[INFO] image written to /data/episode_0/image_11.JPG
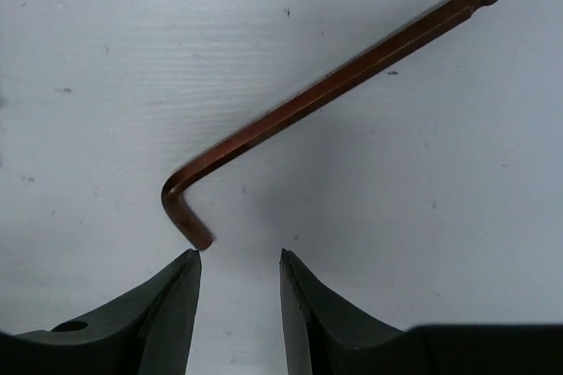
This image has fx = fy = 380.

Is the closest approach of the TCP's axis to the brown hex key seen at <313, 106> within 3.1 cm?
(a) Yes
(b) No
(b) No
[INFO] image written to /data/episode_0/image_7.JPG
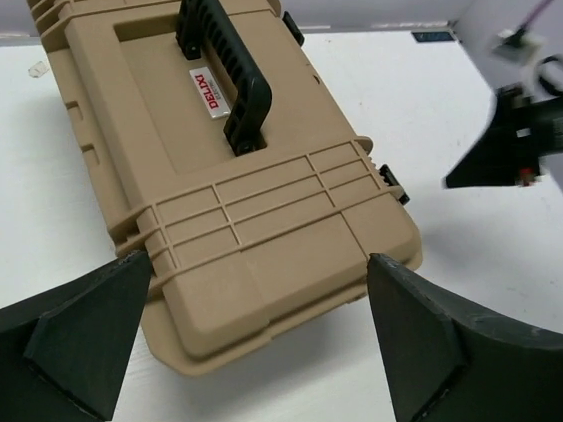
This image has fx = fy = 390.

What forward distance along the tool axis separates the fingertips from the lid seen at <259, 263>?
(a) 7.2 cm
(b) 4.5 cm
(a) 7.2 cm
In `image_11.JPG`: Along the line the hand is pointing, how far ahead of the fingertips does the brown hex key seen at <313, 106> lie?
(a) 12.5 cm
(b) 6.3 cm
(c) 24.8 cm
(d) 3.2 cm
(b) 6.3 cm
